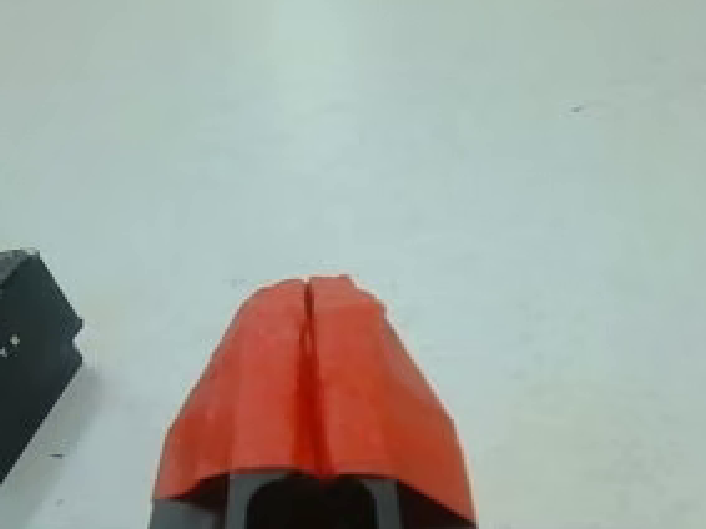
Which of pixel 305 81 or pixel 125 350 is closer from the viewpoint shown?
pixel 125 350

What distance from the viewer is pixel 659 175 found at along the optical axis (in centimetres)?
20.2

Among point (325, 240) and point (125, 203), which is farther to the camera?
point (125, 203)

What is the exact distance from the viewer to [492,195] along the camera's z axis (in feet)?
0.692

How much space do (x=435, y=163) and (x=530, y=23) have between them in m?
0.095

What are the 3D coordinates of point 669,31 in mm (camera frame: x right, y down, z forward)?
(104, -76, 266)

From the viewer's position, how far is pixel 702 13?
0.271 metres

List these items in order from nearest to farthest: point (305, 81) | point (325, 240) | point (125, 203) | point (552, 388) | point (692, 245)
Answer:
point (552, 388) < point (692, 245) < point (325, 240) < point (125, 203) < point (305, 81)

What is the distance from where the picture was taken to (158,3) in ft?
1.362

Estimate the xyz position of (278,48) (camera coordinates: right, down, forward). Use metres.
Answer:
(-0.032, -0.090, 0.329)

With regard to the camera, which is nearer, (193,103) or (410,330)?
(410,330)

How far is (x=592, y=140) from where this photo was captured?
0.729ft

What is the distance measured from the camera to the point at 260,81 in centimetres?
30.9

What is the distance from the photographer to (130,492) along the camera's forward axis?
150mm

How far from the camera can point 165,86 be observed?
326mm

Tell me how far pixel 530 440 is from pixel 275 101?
18.7 cm

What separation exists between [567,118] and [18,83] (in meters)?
0.267

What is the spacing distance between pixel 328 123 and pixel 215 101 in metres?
0.059

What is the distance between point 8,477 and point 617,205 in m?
0.161

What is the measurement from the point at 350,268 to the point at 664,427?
0.088 metres

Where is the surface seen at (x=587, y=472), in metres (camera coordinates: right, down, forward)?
(0.042, 0.038, 0.133)

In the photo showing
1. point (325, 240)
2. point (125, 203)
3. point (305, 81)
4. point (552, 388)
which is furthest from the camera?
point (305, 81)

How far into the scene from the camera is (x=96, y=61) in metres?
0.368
